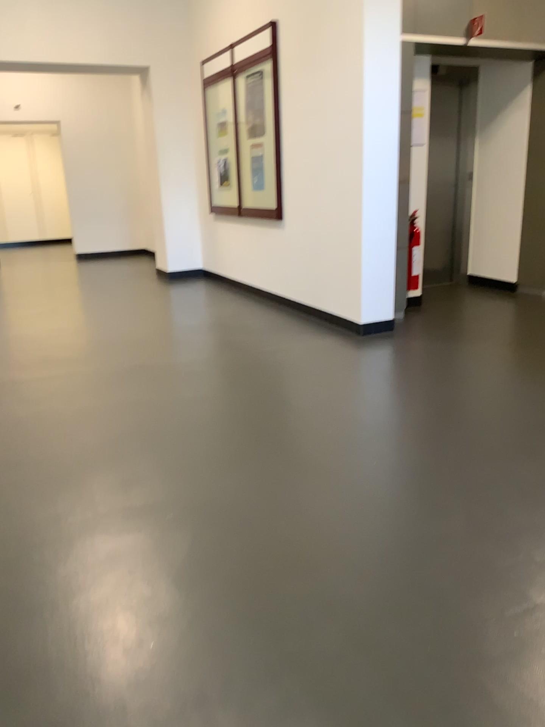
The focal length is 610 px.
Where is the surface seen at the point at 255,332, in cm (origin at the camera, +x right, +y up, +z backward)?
(-12, 18, -477)

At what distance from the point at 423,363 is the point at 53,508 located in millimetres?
2446

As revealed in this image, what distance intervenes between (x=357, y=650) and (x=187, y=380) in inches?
92.8

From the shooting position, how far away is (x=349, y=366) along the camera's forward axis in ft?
12.7

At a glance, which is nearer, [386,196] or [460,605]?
[460,605]

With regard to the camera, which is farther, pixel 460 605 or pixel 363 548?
pixel 363 548

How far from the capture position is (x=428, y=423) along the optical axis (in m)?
2.96

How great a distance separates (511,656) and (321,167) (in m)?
3.86

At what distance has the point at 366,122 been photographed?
13.6 feet

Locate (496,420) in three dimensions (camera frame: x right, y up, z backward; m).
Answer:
(1.10, -0.32, -2.96)

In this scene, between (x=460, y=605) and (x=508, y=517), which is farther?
(x=508, y=517)

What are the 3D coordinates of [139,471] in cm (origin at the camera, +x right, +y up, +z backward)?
(-56, -49, -257)

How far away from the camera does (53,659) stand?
1.56m

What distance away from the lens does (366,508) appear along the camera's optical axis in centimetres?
222

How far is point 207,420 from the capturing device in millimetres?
3104

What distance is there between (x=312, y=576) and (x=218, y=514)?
503 millimetres

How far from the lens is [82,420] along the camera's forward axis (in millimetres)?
3152

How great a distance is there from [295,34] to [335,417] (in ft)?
10.6

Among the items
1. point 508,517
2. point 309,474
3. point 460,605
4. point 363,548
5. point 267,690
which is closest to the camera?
point 267,690

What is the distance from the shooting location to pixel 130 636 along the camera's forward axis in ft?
5.33

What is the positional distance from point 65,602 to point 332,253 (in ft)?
11.5

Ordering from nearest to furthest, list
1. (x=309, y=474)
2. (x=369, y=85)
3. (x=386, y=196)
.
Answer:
(x=309, y=474) < (x=369, y=85) < (x=386, y=196)

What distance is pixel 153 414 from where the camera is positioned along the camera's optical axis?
3189 mm
